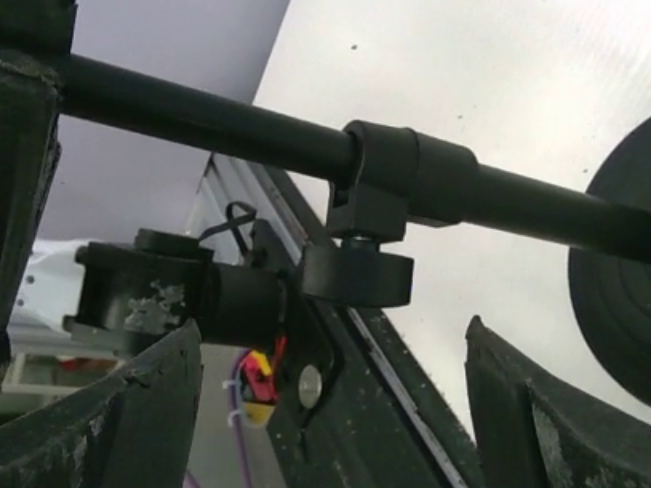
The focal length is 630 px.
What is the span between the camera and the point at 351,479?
0.384 m

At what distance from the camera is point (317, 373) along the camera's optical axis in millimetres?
429

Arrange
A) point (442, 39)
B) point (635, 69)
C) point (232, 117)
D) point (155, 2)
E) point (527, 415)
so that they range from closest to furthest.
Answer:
point (527, 415) < point (232, 117) < point (635, 69) < point (442, 39) < point (155, 2)

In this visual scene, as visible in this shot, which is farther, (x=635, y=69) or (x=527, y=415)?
(x=635, y=69)

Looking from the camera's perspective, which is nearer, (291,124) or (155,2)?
(291,124)

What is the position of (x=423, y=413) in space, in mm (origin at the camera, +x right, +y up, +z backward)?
(54, -93, -341)

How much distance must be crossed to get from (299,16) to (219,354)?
324mm

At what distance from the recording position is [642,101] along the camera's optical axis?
251 millimetres

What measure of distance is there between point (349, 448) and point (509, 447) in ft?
0.990

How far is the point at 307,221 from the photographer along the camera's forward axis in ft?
1.626

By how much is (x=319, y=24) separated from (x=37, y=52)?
0.448 meters

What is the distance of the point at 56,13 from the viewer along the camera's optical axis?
115 mm

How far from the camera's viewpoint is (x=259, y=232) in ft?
1.839

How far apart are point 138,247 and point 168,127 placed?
318 mm

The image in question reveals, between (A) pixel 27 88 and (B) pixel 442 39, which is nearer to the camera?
(A) pixel 27 88

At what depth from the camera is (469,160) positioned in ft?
0.485

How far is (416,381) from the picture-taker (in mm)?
350

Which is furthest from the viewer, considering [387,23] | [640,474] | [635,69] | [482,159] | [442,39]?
[387,23]

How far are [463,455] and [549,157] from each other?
15.2cm

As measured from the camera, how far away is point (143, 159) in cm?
71.7

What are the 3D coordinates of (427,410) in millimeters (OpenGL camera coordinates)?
(56, -91, -338)

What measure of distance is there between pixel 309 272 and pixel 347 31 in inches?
15.30

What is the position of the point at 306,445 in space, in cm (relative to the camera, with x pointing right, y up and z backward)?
(-1.3, -14.1, -43.6)
